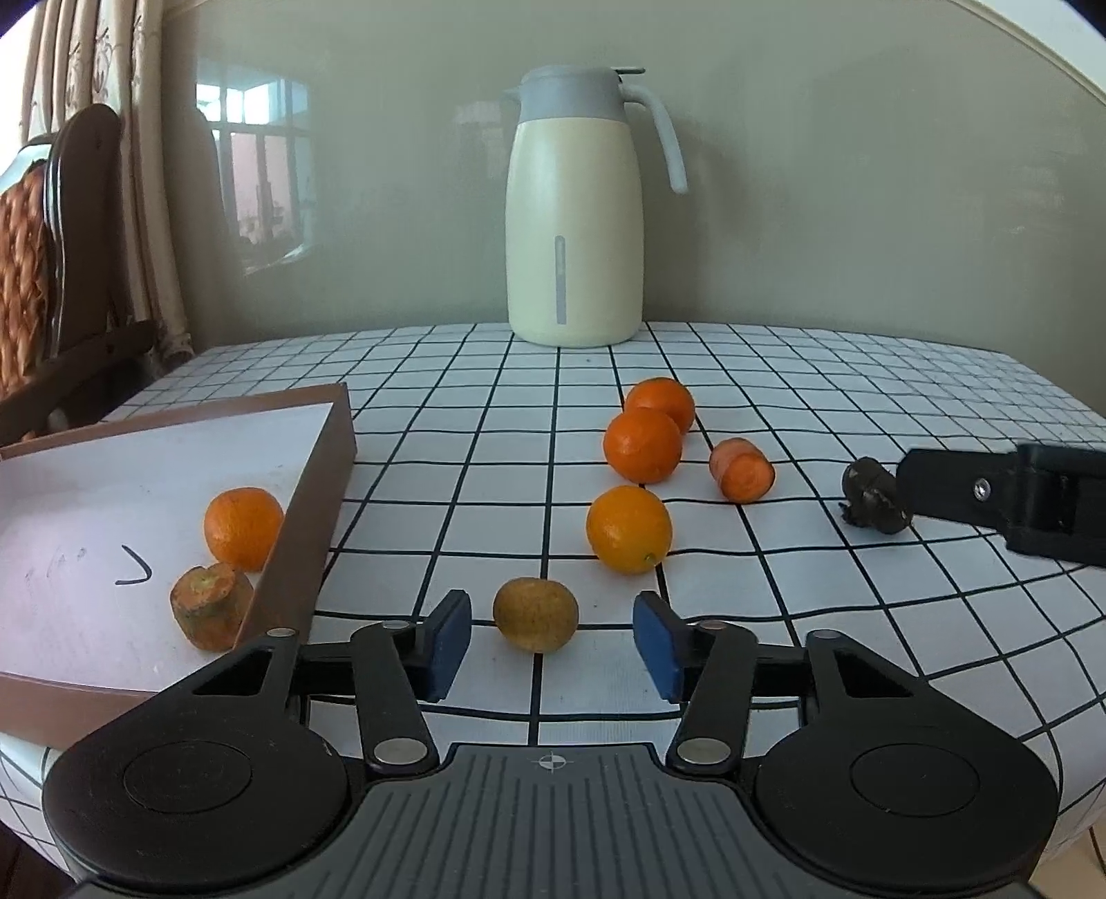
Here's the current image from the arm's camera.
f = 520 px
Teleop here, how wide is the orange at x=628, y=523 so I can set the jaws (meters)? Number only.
0.033
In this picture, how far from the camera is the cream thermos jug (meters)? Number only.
0.397
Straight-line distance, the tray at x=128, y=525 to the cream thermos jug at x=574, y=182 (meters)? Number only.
0.425
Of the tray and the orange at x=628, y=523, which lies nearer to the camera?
orange
